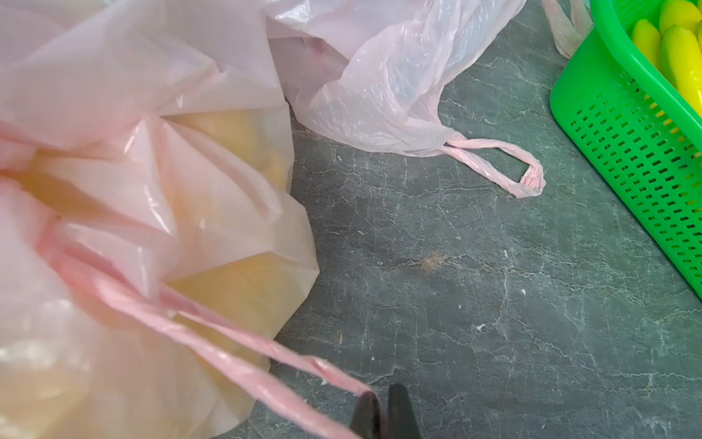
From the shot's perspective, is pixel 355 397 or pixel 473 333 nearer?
pixel 355 397

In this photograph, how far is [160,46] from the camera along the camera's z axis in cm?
9.3

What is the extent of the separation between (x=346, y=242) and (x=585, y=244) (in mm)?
210

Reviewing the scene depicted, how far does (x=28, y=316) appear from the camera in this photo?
7.5cm

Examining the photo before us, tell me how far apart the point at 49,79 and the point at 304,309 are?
163 millimetres

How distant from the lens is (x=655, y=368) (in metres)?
0.247

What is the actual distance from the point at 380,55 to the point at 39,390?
0.189 metres

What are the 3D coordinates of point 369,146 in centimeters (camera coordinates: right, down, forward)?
(1.4, -4.9, 24.6)

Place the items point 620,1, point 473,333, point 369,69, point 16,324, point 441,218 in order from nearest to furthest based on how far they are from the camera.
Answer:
point 16,324 < point 369,69 < point 473,333 < point 441,218 < point 620,1

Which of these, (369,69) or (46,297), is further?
(369,69)

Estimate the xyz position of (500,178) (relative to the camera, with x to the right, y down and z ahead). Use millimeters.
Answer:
(124, -31, 269)

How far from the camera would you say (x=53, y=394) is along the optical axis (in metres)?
0.076

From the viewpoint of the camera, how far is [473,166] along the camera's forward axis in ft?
0.885

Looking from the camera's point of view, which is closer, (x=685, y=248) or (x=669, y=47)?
(x=685, y=248)

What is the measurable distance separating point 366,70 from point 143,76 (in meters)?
0.133

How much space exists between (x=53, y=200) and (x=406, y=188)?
21.0 cm

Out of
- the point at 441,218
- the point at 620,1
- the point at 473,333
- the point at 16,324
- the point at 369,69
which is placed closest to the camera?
the point at 16,324

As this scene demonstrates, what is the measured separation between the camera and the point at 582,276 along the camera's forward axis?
0.865 feet

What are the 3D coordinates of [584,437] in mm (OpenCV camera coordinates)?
(165, 144, 218)

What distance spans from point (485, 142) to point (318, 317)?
177 millimetres

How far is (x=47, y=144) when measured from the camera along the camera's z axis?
0.087 m

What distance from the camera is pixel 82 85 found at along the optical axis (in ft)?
0.276

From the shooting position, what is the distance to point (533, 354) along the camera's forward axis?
233 mm
